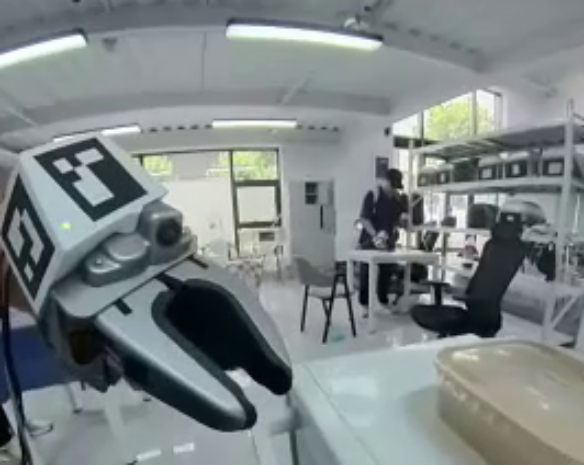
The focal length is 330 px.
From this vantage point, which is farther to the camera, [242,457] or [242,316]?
[242,457]

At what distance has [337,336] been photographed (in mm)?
3095

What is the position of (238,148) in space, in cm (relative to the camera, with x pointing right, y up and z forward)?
(-92.6, 147.6, 604.6)

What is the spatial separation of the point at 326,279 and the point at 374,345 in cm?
75.7

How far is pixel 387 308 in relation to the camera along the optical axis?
3.966m

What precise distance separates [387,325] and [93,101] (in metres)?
4.580

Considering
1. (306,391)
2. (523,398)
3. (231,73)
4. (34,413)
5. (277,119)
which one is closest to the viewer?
(523,398)

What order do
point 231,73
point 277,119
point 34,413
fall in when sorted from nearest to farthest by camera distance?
point 34,413, point 231,73, point 277,119

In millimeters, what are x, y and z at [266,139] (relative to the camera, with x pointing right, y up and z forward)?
(-446, 1637, 6105)

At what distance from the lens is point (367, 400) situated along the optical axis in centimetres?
24.7

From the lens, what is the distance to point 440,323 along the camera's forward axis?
209.2 centimetres

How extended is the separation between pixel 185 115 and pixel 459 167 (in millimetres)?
3796

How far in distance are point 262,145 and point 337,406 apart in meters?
6.119

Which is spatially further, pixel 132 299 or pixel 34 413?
pixel 34 413

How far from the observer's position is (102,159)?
0.644ft

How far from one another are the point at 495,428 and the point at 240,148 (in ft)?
20.336

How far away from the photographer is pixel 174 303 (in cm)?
21.6

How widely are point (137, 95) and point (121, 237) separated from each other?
16.285 feet

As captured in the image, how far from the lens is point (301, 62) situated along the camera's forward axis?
396.0 centimetres

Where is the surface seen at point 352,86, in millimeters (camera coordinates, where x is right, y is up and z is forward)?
(771, 2039, 4674)

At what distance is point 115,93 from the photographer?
4179mm

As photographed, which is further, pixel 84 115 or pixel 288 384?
pixel 84 115

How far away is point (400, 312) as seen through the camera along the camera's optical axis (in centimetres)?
378.2
